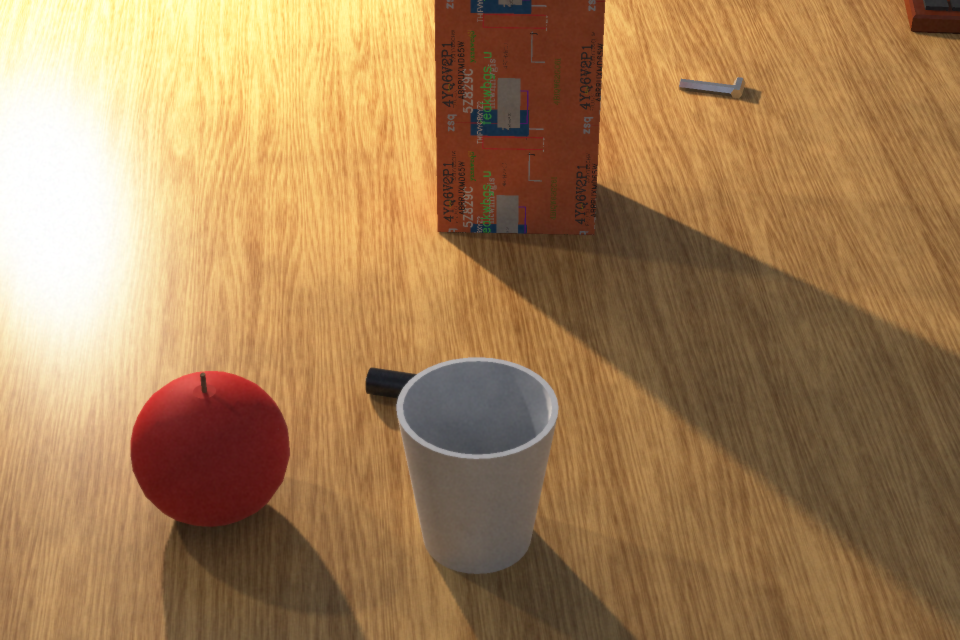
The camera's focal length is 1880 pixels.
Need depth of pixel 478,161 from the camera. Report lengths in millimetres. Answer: about 1094 millimeters
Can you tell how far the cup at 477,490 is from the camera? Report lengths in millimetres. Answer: about 847 millimeters
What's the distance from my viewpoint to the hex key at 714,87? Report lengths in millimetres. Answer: about 1258 millimeters
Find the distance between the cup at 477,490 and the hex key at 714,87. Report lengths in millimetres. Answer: about 498 millimeters
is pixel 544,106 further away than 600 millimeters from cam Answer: yes
